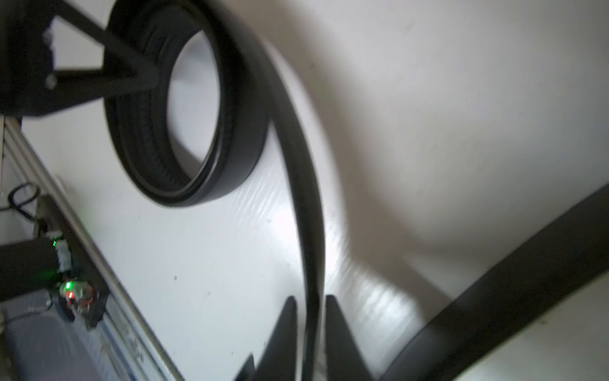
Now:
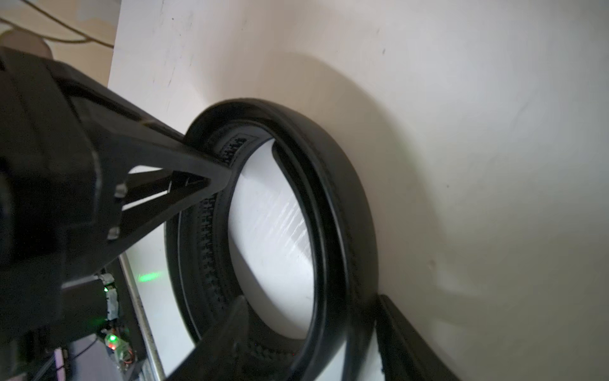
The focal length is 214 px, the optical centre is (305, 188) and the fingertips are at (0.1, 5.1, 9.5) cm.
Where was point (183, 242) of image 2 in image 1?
[126, 132]
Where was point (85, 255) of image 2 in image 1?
[30, 96]
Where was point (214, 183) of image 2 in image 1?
[143, 75]
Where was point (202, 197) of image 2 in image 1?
[135, 88]
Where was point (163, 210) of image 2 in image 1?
[96, 84]
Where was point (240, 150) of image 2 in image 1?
[165, 48]
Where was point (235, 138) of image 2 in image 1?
[157, 31]
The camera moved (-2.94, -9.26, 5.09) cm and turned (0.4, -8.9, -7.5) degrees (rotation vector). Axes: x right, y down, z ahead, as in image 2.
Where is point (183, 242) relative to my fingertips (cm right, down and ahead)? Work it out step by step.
Same point in image 1: (126, 132)
Lens distortion: small
With the camera's turn undone = (126, 132) rotated by (-0.4, 8.9, 7.5) degrees = (184, 121)
Parallax in y = 121 − 242 = -121 px
Pixels from centre = 121 − 188 = -67 px
Depth = (focal length × move down − pixels from centre × move ahead) ÷ parallax = (214 × (-9.26) − (-67) × 5.09) ÷ (-121) = (-1981.64 − (-341.03)) ÷ (-121) = -1640.61 ÷ (-121) = 13.6 cm
Right of the camera ≈ -7.8 cm
Down from the camera ≈ 3.2 cm
From the fingertips = (right, down, depth) − fingertips = (-7.8, 3.2, 13.6) − (0.1, 5.1, 9.5) = (-7.9, -1.9, 4.1) cm
Between the fingers? no
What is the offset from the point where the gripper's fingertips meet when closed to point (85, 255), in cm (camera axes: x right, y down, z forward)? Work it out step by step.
Same point in image 1: (30, 96)
Lens distortion: small
With the camera's turn undone = (30, 96) rotated by (-0.4, 8.9, 7.5) degrees = (116, 84)
Parallax in y = 84 − 255 = -171 px
Pixels from centre = 84 − 188 = -104 px
Depth = (focal length × move down − pixels from centre × move ahead) ÷ parallax = (214 × (-9.26) − (-104) × 5.09) ÷ (-171) = (-1981.64 − (-529.36)) ÷ (-171) = -1452.28 ÷ (-171) = 8.5 cm
Right of the camera ≈ -8.8 cm
Down from the camera ≈ 2.5 cm
From the fingertips = (right, down, depth) − fingertips = (-8.8, 2.5, 8.5) − (0.1, 5.1, 9.5) = (-8.9, -2.6, -1.0) cm
Between the fingers? no
